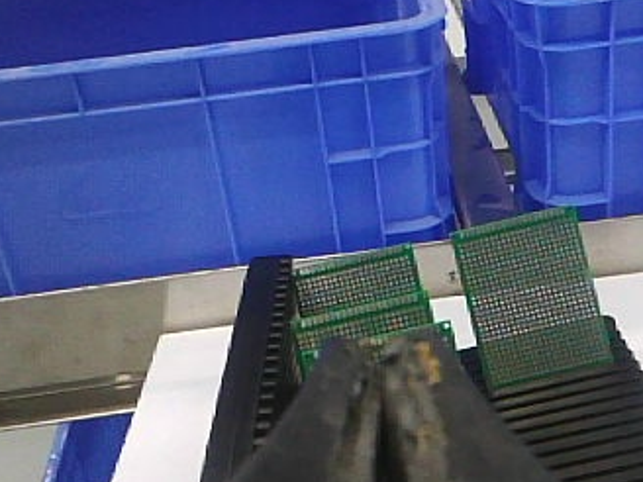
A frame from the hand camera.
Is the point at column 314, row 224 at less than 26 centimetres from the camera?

no

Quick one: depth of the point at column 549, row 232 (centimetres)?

44.1 centimetres

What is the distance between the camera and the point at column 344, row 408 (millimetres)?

105 millimetres

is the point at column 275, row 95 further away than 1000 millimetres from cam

no

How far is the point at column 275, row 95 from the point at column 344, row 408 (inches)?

18.1 inches

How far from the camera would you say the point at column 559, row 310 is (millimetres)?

443 millimetres

